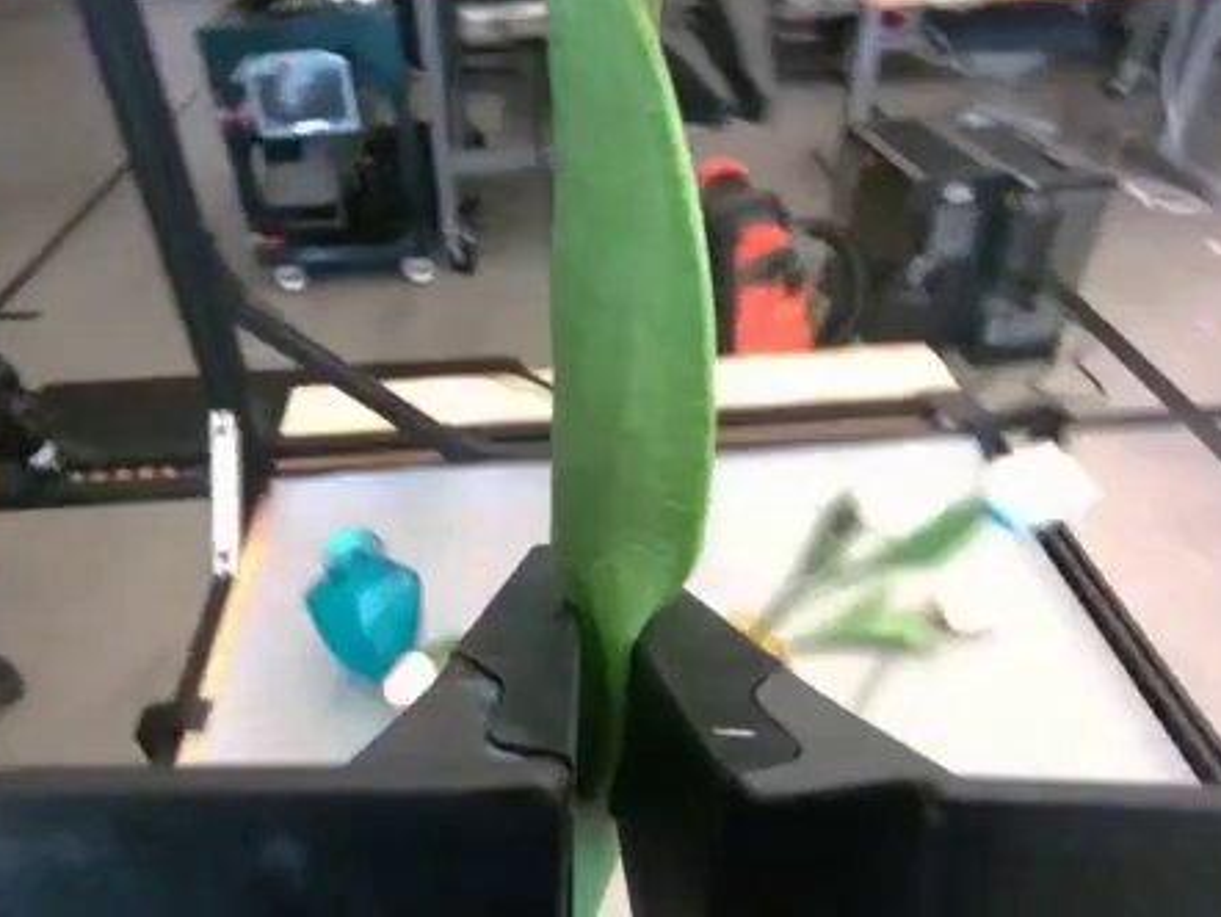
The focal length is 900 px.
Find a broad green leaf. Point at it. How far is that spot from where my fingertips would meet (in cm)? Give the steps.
Where the fingertips would meet: at (597, 577), depth ≈ 10.9 cm
Broad green leaf: at (622, 283), depth ≈ 7.9 cm
Forward = object depth − fingertip depth = 7.9 − 10.9 = -3.0 cm
Right of the fingertips ≈ -0.1 cm
Down from the fingertips ≈ -3.1 cm
Total distance = √(forward² + right² + down²) = √((-3.0)² + (-0.1)² + (-3.1)²) = 4.3 cm
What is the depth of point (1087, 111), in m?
3.631
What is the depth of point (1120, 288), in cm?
268.7
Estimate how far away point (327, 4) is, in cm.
252.8
